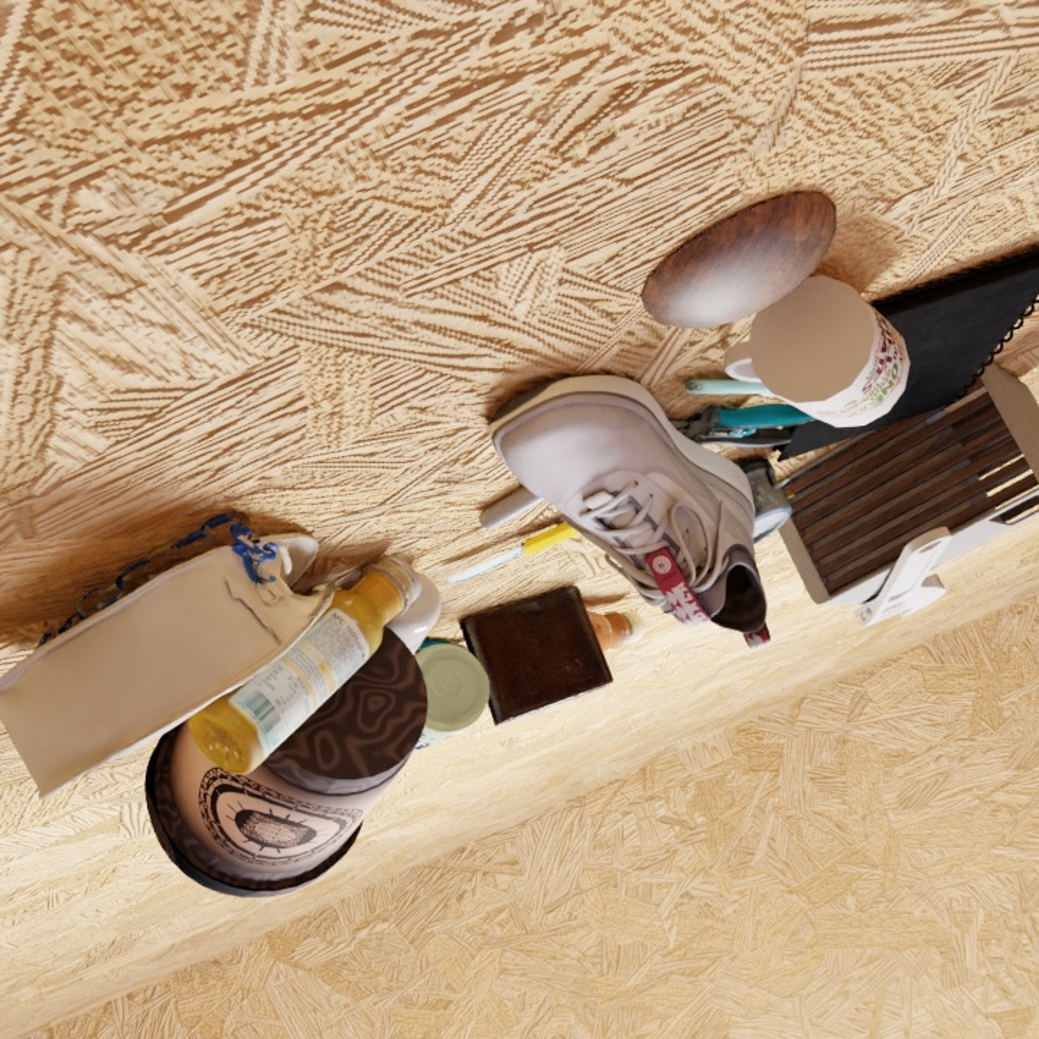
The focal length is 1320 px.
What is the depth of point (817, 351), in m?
0.773
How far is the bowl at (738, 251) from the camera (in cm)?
70.9
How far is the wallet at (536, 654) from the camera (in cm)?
118.2
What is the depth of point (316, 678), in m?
0.840
